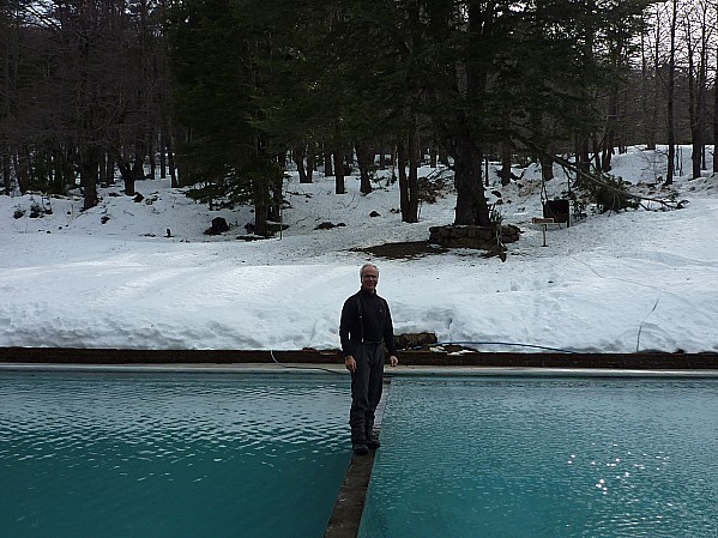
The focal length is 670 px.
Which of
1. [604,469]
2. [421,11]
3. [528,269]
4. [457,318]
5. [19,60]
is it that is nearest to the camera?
[604,469]

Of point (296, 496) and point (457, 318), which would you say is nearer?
point (296, 496)

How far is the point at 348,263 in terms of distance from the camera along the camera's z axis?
53.5 ft

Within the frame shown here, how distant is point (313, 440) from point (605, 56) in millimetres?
13560

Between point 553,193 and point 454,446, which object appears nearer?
point 454,446

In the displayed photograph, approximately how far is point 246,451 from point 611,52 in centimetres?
1413

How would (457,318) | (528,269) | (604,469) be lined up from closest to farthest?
1. (604,469)
2. (457,318)
3. (528,269)

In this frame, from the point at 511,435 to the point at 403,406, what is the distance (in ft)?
4.97

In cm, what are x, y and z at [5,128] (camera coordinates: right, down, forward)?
(-1586, -630, 3028)

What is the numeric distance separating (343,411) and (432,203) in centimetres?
2471

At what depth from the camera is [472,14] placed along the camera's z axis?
16.9 m

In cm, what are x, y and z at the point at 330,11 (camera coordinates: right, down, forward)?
(-75, -681, 1760)

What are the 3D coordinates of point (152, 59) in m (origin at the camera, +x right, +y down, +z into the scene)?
(-12.15, -12.38, 39.59)

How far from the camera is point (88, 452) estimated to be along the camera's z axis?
6.31 meters

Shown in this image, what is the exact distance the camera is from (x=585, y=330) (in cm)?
1007

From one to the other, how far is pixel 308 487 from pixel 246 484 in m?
0.52

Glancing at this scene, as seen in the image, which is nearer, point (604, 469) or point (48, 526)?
point (48, 526)

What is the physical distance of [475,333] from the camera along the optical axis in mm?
10240

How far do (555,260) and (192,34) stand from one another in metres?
19.9

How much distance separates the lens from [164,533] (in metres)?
4.59

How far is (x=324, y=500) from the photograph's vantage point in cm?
516

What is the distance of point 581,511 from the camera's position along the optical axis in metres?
4.79

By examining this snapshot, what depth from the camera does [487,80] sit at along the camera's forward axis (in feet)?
62.4
